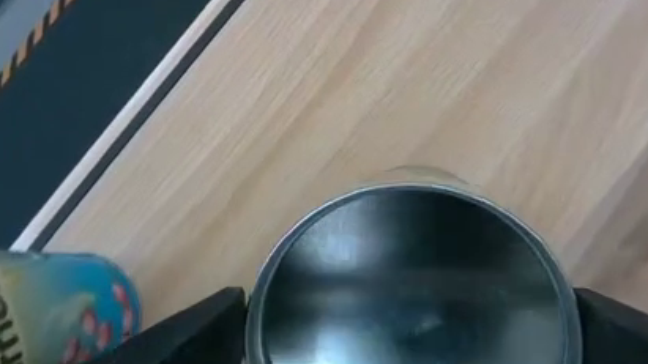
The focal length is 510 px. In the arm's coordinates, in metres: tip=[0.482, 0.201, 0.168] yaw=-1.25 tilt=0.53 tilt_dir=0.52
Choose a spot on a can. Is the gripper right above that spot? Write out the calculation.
Can: at (407, 333)
Going straight down, the gripper lands at: (408, 309)
Gap right in the image: about 0.000 m
Gap up in the image: about -0.005 m
Image right, in the arm's axes = (cos(yaw), sin(yaw)) = (cos(-1.25), sin(-1.25)) = (0.315, -0.949)
Image up, in the arm's axes = (-sin(yaw), cos(yaw)) = (0.949, 0.315)
Move = gap right * image right + gap up * image up = 0.000 * (0.315, -0.949) + (-0.005) * (0.949, 0.315) = (-0.005, -0.002) m
Goal = tip + move = (0.482, 0.201) + (-0.005, -0.002) = (0.477, 0.199) m
Distance to move = sqrt((-0.005)^2 + (-0.002)^2) = 0.005 m
Lined up (within 0.02 m)? 0.005 < 0.02, so yes
